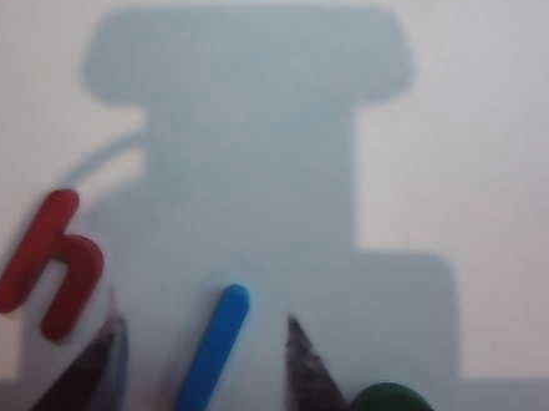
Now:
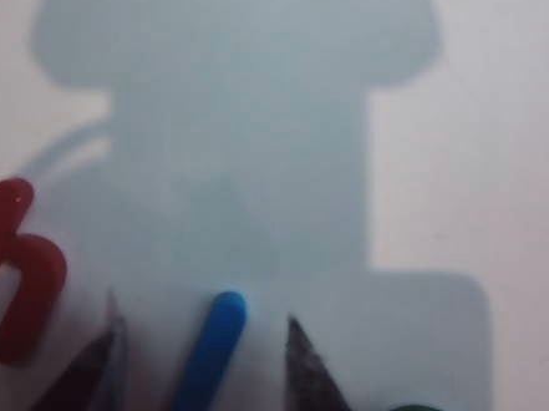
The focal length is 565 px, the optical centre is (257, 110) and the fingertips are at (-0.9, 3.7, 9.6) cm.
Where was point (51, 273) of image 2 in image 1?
[91, 267]
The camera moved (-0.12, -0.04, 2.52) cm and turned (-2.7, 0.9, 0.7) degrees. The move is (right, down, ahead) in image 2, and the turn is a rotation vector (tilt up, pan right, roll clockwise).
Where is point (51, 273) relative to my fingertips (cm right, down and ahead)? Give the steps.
Same point in image 1: (91, 267)
Lens distortion: small
Without the rotation = (91, 267) rotated by (2.7, -0.9, -0.7) degrees = (85, 241)
Shift in x = 85 − 51 = 34 px
Pixels from centre = 85 − 257 = -172 px
Depth = (focal length × move right − pixels from centre × move ahead) / shift = (565 × (-0.12) − (-172) × 2.52) / 34 = (-67.8 − (-433.44)) / 34 = 365.64 / 34 = 10.8 cm
Right of the camera = (x − centre x) × depth / focal length = (51 − 257) × 10.8 / 565 = -3.9 cm
Down from the camera = (y − centre y) × depth / focal length = (273 − 110) × 10.8 / 565 = 3.1 cm
From the fingertips = (right, down, depth) − fingertips = (-3.9, 3.1, 10.8) − (-0.9, 3.7, 9.6) = (-3.0, -0.6, 1.2) cm
Between the fingers? maybe
